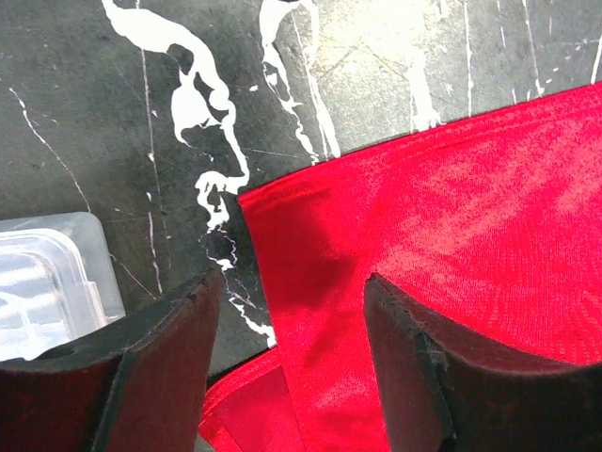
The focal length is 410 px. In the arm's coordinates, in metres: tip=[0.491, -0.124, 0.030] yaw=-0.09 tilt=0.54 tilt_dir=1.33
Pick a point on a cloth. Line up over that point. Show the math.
Cloth: at (521, 212)
Spot straight below the gripper: (287, 264)
Error right in the picture ~ 0.095 m
Error up in the picture ~ 0.019 m
Picture right, in the arm's axes = (cos(yaw), sin(yaw)) = (cos(-0.09), sin(-0.09)) = (0.996, -0.090)
Picture up, in the arm's axes = (-sin(yaw), cos(yaw)) = (0.090, 0.996)
Move = error right * picture right + error up * picture up = 0.095 * (0.996, -0.090) + 0.019 * (0.090, 0.996) = (0.096, 0.010) m
Goal = tip + move = (0.491, -0.124) + (0.096, 0.010) = (0.587, -0.114) m
Distance to move = sqrt(0.096**2 + 0.010**2) = 0.097 m
Lined up to begin with (within 0.02 m)? 0.097 >= 0.02, so no
